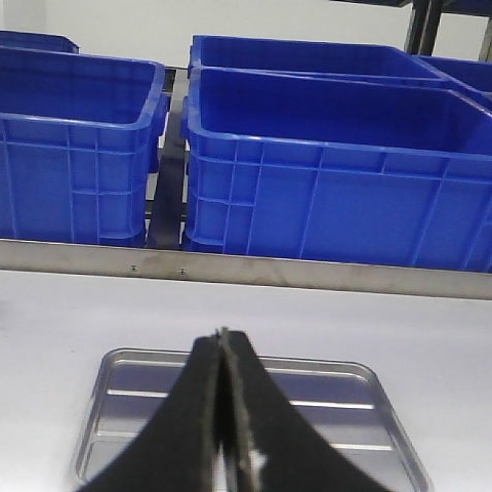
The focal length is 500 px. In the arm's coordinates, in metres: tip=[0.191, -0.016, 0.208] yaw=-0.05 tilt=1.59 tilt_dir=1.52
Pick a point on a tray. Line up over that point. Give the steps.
Tray: pixel (341, 397)
Where the gripper would land: below the image
Offset right in the image ≈ 0.116 m
Offset up in the image ≈ 0.260 m
Image right, in the arm's axes = (cos(yaw), sin(yaw)) = (cos(-0.05), sin(-0.05)) = (0.999, -0.050)
Image up, in the arm's axes = (-sin(yaw), cos(yaw)) = (0.050, 0.999)
Move = offset right × image right + offset up × image up = 0.116 × (0.999, -0.050) + 0.260 × (0.050, 0.999) = (0.129, 0.254) m
Goal = tip + move = (0.191, -0.016) + (0.129, 0.254) = (0.320, 0.238) m
Length of the move = √(0.129² + 0.254²) = 0.285 m
Lined up to begin with (within 0.02 m)? 0.285 ≥ 0.02, so no
